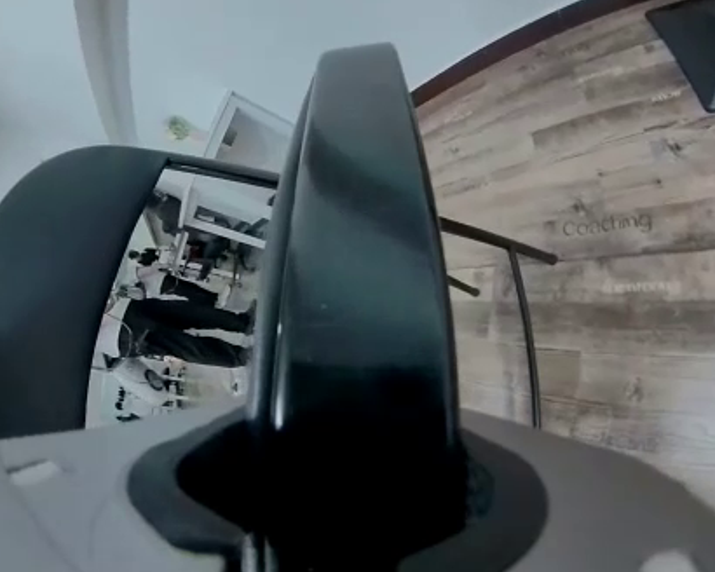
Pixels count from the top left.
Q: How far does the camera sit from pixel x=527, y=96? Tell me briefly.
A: Looks like 25.5 inches.
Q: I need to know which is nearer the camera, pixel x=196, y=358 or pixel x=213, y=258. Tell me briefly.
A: Closer: pixel x=196, y=358
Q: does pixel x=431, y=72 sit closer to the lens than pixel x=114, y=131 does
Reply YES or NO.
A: YES
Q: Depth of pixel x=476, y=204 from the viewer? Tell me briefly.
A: Pixel x=476, y=204 sits about 29.8 inches away.
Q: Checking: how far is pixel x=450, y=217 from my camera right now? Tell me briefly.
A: About 32.7 inches.
